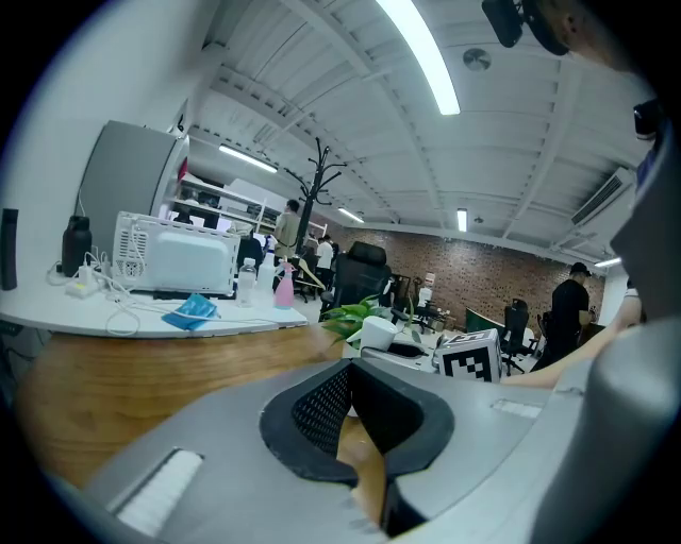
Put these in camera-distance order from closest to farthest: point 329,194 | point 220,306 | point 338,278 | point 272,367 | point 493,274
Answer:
1. point 272,367
2. point 220,306
3. point 338,278
4. point 493,274
5. point 329,194

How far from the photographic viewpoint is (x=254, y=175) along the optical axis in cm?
328.1

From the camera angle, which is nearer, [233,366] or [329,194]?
[233,366]

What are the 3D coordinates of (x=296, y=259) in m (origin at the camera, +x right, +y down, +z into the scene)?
(-0.288, -0.082, 0.965)

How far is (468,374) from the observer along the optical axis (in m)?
0.139

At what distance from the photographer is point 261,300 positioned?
2.109 ft

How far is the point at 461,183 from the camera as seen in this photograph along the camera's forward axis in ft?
7.083

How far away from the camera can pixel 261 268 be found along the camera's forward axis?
2.289 ft

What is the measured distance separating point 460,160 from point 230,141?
13.446 feet

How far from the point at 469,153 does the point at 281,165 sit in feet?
11.773

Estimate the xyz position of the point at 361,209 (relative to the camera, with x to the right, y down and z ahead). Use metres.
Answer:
(0.527, -1.869, 4.545)

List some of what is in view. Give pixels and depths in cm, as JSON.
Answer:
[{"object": "bottle", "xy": [378, 332], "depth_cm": 24.3}]

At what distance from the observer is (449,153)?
165.5 centimetres

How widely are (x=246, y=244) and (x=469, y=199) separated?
3.831 m

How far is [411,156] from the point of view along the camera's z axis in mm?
2017

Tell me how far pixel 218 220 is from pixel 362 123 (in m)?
2.761

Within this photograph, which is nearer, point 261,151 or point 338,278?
point 338,278

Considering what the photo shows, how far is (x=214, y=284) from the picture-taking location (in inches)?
19.85
